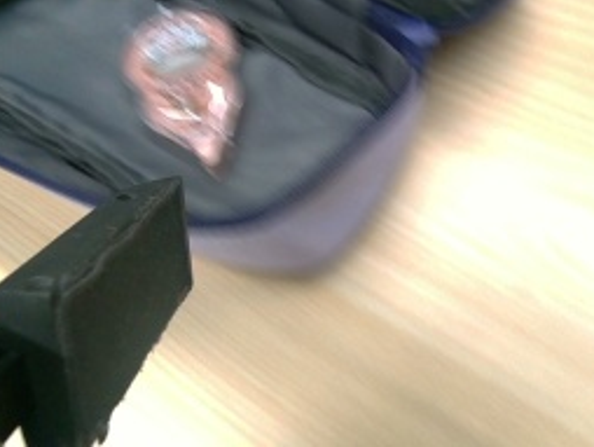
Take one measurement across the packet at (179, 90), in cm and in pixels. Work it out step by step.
True span: about 4.7 cm
Edge pixels: (136, 90), (242, 90)
Span in the image = 242 - 136 = 106 px
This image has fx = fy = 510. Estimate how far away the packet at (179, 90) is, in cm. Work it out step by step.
Depth = focal length * true span / span in the image = 510 * 4.7 / 106 = 22.6 cm
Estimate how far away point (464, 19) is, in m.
0.198
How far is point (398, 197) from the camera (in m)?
0.202
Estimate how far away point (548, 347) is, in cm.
17.1
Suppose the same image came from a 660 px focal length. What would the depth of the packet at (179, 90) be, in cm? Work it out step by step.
Depth = focal length * true span / span in the image = 660 * 4.7 / 106 = 29.3 cm
